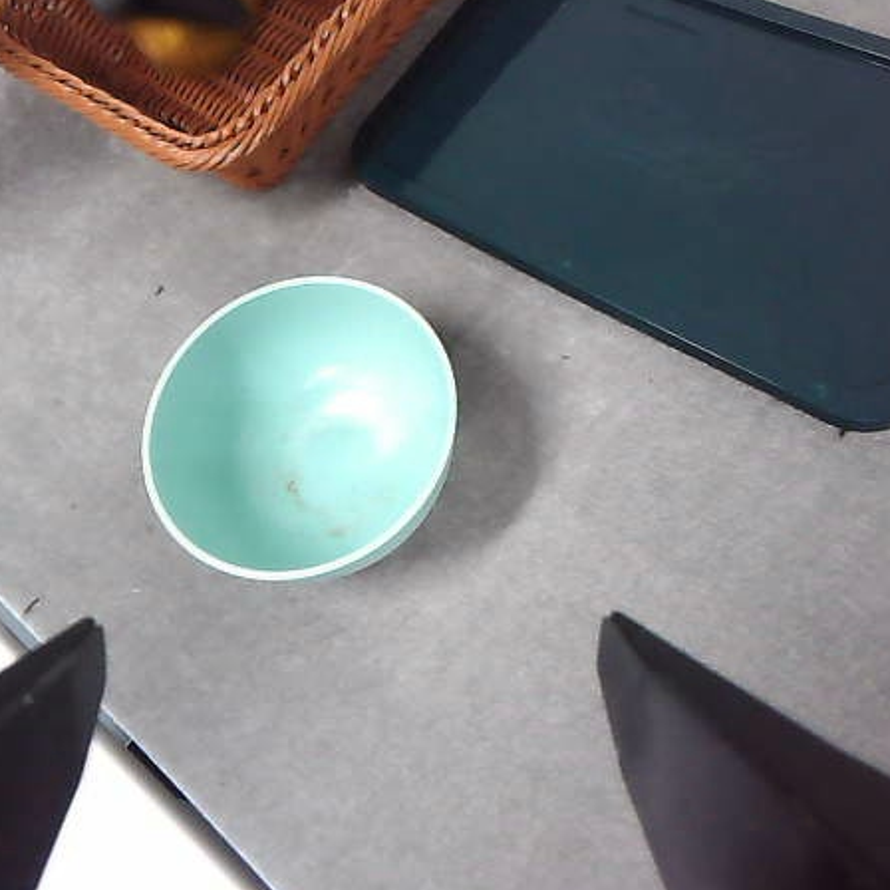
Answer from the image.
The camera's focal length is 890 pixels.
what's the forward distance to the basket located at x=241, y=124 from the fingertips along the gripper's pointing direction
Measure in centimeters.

30.0cm

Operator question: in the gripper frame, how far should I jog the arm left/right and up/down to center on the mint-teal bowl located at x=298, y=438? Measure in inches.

0.9in to the left, 2.7in down

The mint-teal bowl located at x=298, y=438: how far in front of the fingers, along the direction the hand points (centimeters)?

25.0cm

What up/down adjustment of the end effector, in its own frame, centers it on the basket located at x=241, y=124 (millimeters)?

55mm up

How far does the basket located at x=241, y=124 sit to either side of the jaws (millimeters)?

47mm to the left

